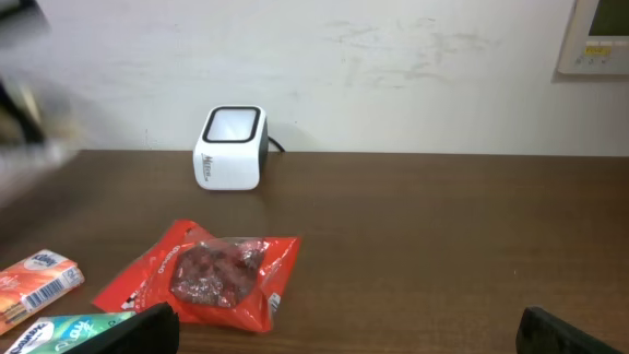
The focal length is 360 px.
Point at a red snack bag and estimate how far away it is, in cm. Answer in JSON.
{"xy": [220, 276], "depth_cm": 29.1}
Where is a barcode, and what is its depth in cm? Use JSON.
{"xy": [55, 287], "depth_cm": 31.7}
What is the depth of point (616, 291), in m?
0.337
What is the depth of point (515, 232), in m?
0.423
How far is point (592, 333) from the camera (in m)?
0.294
